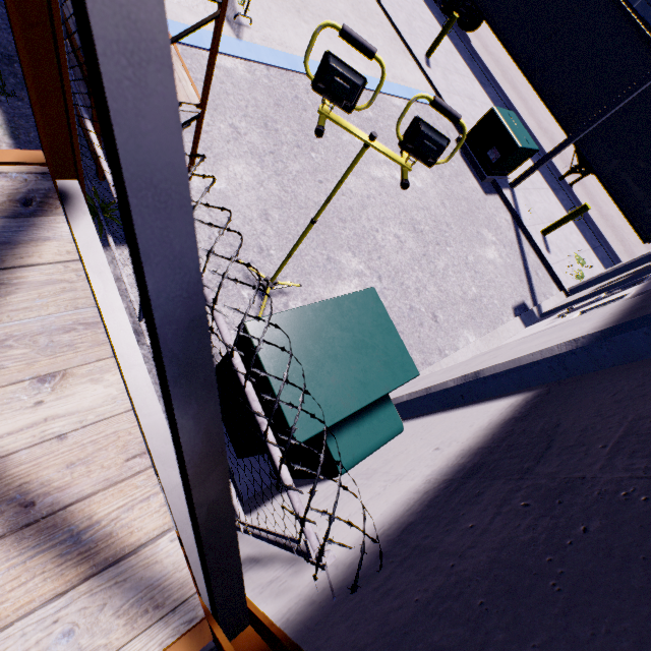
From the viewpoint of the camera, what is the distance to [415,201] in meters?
6.96

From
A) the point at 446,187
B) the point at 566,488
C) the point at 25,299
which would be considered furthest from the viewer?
the point at 446,187

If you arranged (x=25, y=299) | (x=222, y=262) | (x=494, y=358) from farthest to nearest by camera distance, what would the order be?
(x=222, y=262) → (x=494, y=358) → (x=25, y=299)

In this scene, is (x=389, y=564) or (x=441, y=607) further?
(x=389, y=564)

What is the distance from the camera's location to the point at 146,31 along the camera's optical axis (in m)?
0.37

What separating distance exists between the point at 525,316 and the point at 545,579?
7.60 m

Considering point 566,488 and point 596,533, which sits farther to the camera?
point 566,488

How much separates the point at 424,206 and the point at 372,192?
144cm

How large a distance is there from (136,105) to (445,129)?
11.0 meters

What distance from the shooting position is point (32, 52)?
1.02 m

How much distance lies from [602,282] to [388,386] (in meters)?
8.53

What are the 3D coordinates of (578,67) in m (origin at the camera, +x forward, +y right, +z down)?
(11.01, 8.55, -8.72)

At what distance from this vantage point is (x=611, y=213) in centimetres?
1552

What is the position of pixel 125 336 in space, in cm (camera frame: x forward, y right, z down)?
(131, -80, 4)

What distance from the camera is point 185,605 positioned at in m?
1.00

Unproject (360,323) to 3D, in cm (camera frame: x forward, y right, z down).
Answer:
(270, 29, -1)

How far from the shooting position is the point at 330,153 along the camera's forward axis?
616 cm

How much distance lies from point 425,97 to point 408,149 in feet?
1.06

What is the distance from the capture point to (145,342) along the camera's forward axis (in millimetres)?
3318

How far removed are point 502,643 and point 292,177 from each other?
5713 millimetres

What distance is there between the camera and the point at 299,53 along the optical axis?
22.9 feet

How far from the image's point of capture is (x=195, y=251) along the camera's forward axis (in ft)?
1.63

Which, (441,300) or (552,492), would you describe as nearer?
(552,492)
